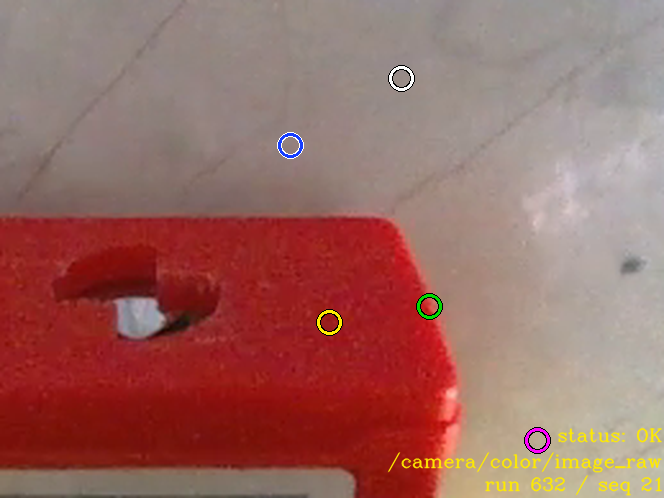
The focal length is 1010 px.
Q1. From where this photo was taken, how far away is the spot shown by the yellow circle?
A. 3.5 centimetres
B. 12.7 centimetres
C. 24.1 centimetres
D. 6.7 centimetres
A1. D. 6.7 centimetres

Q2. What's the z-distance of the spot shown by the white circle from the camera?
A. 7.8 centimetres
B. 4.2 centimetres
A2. A. 7.8 centimetres

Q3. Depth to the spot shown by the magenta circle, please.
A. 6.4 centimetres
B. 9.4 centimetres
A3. B. 9.4 centimetres

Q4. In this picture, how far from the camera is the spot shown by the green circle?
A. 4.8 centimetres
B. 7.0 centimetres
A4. B. 7.0 centimetres

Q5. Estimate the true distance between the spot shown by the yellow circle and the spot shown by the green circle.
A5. 0.8 centimetres.

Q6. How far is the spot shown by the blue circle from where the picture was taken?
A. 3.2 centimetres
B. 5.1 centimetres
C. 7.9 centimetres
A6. C. 7.9 centimetres

